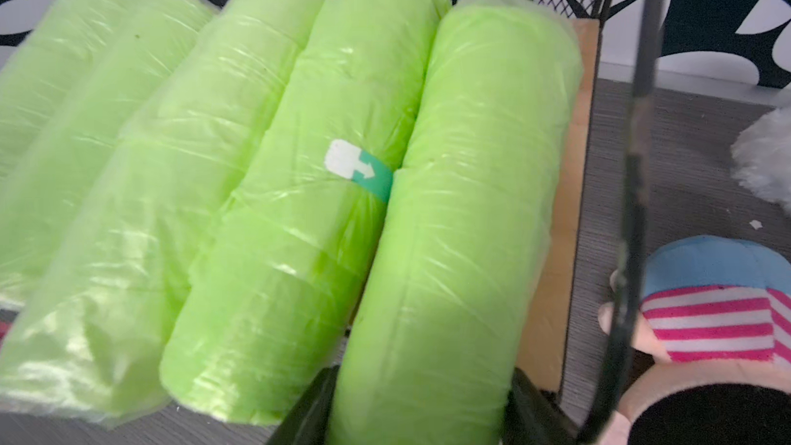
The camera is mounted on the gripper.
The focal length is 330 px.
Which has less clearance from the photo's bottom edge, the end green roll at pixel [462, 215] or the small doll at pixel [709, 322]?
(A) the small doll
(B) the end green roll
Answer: A
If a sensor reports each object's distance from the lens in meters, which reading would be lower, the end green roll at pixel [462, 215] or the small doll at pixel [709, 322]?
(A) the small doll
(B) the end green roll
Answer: B
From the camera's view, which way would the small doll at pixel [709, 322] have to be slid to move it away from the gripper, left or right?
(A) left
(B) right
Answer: B
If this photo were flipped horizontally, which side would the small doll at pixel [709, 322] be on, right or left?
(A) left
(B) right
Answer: A
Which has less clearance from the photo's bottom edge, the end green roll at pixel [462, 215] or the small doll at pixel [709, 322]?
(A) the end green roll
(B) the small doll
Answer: B
